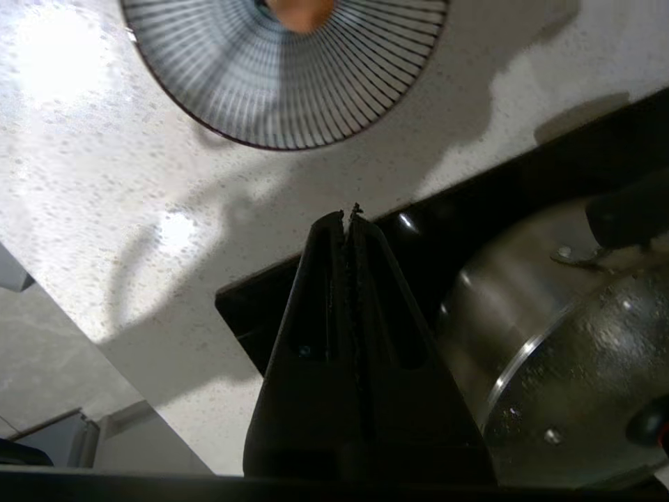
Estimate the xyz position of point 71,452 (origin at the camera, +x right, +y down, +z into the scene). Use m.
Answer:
(-0.793, 0.608, 1.274)

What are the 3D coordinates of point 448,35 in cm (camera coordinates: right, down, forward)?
(7.5, -14.4, 30.5)

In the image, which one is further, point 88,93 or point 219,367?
point 219,367

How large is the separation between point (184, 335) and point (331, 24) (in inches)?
10.10

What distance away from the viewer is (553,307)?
0.967 ft

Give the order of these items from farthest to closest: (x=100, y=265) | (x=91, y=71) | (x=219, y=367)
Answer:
(x=219, y=367), (x=100, y=265), (x=91, y=71)

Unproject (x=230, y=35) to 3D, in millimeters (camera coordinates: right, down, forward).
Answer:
(-63, -129, 263)

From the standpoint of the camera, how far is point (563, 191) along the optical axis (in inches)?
14.99

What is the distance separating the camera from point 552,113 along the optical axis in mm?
354

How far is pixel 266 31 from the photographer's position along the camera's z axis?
26.8 cm

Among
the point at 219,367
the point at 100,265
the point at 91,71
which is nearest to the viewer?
the point at 91,71

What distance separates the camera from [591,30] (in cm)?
33.0

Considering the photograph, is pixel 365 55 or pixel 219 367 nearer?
pixel 365 55

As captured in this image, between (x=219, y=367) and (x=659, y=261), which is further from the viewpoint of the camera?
(x=219, y=367)

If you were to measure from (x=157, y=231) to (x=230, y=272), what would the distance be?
0.06m

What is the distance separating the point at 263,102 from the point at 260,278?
13.5cm

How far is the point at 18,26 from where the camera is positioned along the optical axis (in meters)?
0.24

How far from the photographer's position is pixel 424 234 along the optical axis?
1.197ft

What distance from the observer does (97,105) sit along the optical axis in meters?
0.27

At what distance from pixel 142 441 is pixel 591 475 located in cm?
128.9

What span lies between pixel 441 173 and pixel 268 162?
5.31 inches

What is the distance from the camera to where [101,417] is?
1.43 metres

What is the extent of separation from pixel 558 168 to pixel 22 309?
1339 mm
